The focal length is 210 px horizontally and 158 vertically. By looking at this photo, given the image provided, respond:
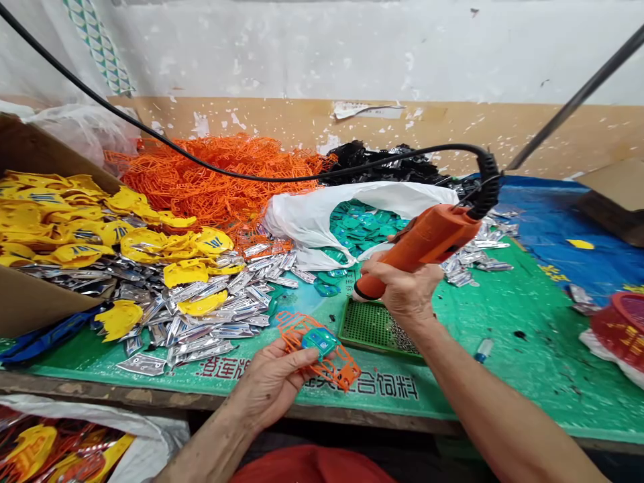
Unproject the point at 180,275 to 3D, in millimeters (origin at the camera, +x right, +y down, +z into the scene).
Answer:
(-252, 81, 362)

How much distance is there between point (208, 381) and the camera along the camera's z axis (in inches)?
10.27

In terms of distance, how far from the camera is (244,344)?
11.88 inches

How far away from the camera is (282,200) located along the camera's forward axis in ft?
1.718

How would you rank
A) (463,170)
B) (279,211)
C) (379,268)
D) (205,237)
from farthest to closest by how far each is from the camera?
(463,170) > (279,211) > (205,237) > (379,268)

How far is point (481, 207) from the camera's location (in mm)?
164

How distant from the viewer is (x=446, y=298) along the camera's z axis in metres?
0.399

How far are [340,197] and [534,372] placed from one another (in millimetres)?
468

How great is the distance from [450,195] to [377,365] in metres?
0.447

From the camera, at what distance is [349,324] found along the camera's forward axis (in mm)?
328

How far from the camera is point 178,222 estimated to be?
43.2 centimetres

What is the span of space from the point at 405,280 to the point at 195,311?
31.2 centimetres

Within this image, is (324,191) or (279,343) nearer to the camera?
(279,343)

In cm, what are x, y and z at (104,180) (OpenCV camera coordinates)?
(-44.9, -16.6, 41.4)

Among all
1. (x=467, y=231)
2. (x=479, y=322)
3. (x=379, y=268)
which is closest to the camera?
(x=467, y=231)

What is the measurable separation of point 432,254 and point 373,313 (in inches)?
8.13

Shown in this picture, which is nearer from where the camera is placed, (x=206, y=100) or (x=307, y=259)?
(x=307, y=259)

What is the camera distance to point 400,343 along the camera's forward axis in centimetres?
30.8

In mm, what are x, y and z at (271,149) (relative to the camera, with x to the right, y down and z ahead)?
(-143, -341, 593)

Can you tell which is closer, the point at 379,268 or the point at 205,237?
the point at 379,268

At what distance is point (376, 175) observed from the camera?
653 mm

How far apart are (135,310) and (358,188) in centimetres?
50.0

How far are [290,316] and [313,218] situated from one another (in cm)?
26.1
